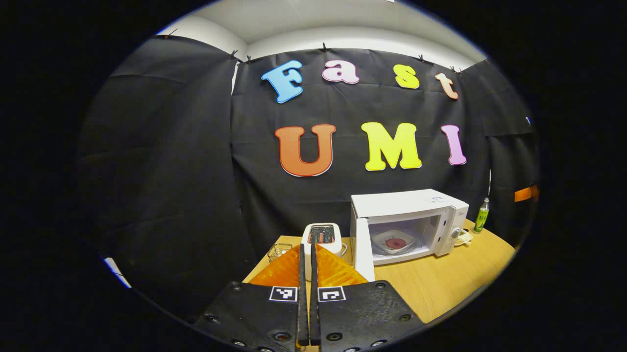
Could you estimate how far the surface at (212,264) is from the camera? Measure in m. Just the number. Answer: 0.591
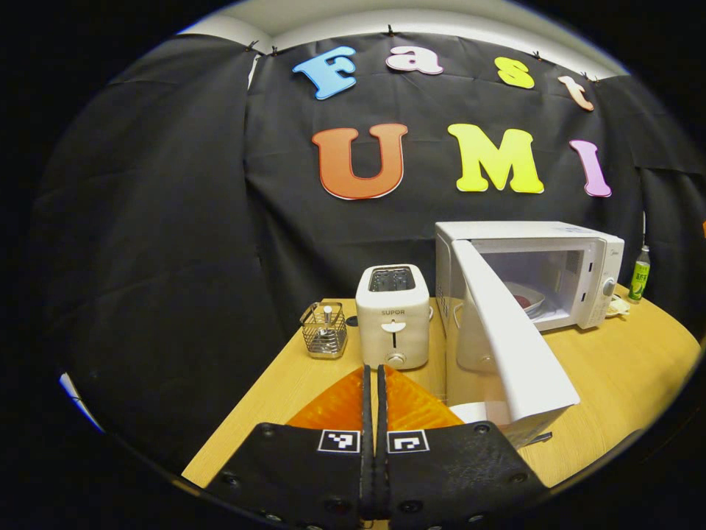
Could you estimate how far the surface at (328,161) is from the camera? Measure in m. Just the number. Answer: 0.713
